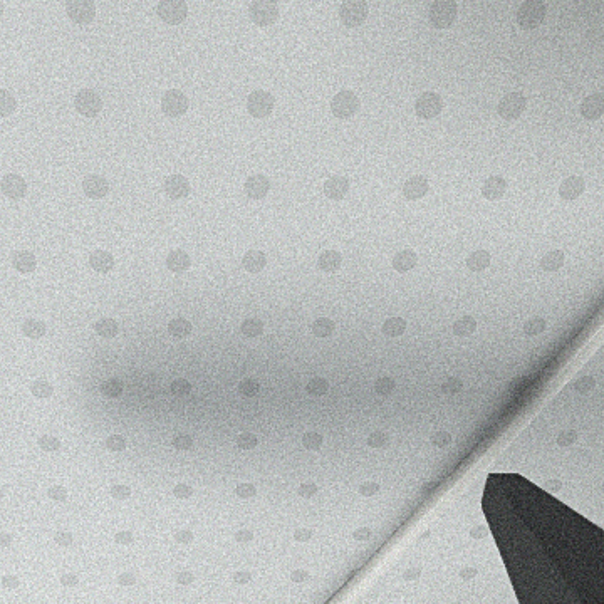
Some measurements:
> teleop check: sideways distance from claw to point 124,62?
0.6 inches left
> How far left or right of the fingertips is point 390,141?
1.1 inches right
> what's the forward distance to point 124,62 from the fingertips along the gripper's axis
1.2 inches
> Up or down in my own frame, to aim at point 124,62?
Up
